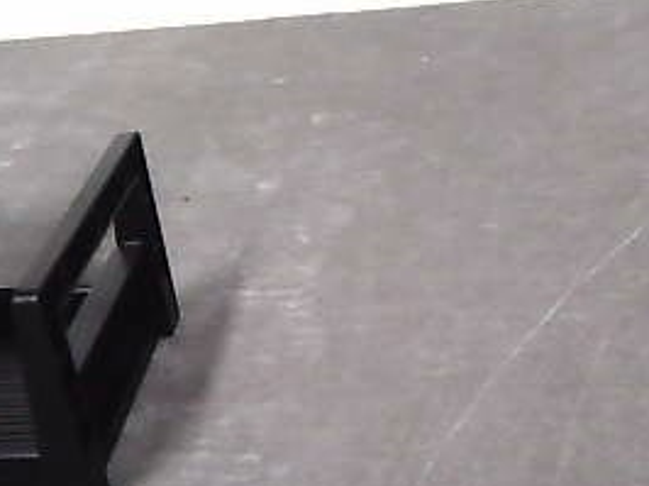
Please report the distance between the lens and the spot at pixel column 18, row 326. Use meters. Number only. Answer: 0.299
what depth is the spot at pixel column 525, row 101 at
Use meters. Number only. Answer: 0.593
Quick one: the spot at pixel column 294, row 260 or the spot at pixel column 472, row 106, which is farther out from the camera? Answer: spot at pixel column 472, row 106
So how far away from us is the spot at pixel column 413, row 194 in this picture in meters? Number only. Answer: 0.506
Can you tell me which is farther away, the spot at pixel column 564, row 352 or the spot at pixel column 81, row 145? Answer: spot at pixel column 81, row 145
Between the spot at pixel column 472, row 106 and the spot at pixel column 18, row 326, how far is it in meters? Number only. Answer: 0.350
